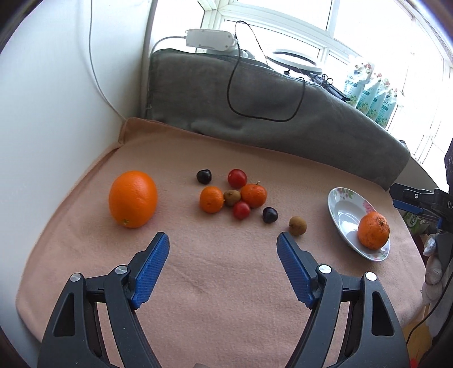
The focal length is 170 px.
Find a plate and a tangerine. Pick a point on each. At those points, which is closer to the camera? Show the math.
Plate: pixel (348, 206), depth ≈ 30.2 cm
Tangerine: pixel (211, 196), depth ≈ 23.3 cm
Depths: 23.3 < 30.2
Closer: tangerine
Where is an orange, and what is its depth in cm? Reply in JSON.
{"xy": [132, 196], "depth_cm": 17.7}
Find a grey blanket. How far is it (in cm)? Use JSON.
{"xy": [328, 132], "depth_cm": 34.0}
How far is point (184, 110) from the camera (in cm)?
36.7
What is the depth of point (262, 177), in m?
0.332
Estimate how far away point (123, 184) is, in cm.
17.9
